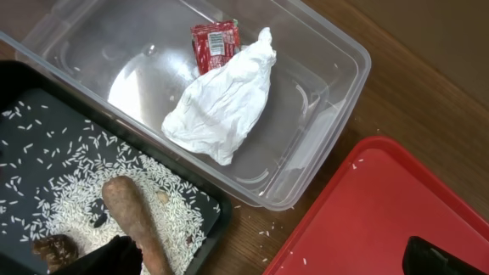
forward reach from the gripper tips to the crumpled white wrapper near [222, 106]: 22.1 cm
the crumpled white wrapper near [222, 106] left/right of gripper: Left
